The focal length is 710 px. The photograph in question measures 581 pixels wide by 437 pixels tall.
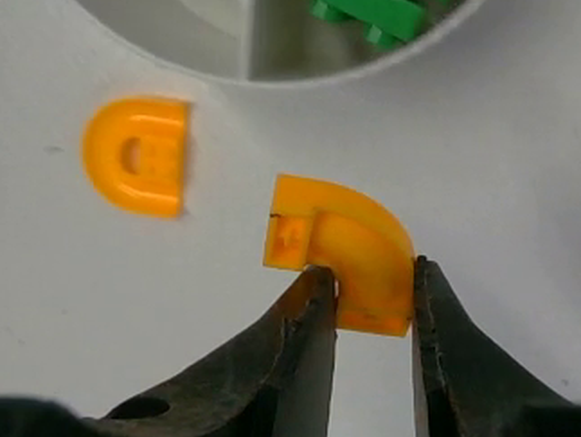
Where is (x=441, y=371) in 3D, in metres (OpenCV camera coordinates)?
(0.019, 0.019, 0.086)

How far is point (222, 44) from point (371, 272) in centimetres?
11.7

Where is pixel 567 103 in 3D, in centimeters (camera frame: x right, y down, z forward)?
(10.7, -4.5, 26.1)

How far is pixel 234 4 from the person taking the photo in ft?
0.841

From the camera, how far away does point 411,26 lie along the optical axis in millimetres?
181

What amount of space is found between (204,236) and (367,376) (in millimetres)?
228

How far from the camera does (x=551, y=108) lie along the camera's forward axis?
0.263 meters

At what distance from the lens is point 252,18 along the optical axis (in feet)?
0.606

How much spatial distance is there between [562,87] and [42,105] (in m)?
0.210

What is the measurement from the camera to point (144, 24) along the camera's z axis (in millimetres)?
208

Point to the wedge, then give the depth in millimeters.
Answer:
(159, 159), 296 millimeters

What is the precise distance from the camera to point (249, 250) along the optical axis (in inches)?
12.08

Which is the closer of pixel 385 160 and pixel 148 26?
pixel 148 26

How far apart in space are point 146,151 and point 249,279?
6.8 cm

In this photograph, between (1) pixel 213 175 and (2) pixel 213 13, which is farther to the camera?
(1) pixel 213 175

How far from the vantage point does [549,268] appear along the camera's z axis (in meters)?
0.282

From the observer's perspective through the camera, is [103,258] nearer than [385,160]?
No

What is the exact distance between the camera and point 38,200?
319mm
